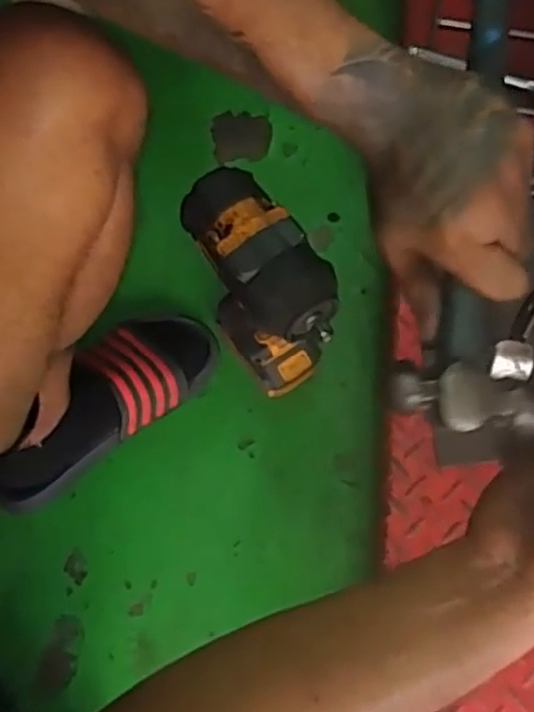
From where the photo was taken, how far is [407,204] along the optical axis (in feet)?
1.13

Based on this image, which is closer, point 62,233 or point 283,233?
point 62,233

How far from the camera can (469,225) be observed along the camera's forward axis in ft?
1.10

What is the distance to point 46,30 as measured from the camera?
0.40 metres

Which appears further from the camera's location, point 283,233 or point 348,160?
point 348,160

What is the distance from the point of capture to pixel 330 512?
2.504ft

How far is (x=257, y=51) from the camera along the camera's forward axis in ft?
1.11

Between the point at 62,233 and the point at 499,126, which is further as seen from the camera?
the point at 62,233

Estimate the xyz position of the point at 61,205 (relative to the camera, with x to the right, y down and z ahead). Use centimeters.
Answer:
(-12.9, -9.5, 44.1)

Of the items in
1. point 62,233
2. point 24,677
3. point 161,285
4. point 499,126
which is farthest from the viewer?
point 161,285

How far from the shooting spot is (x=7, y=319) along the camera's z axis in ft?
1.55

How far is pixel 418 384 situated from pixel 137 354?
1.547 feet

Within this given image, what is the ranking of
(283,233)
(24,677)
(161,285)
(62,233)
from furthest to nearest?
1. (161,285)
2. (24,677)
3. (283,233)
4. (62,233)

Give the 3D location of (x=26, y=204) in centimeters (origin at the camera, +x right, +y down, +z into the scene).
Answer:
(-14.8, -9.4, 43.4)

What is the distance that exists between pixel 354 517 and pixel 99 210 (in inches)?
17.63

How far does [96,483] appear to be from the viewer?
79.1cm

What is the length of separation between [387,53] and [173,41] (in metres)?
0.11

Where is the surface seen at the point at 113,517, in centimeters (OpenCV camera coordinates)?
(-16.3, 17.0, 77.8)

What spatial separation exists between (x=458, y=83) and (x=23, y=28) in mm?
250

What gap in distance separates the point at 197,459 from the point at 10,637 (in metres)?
0.25

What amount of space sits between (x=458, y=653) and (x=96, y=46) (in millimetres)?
386

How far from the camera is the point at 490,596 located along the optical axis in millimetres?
341

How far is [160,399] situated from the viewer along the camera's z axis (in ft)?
2.52
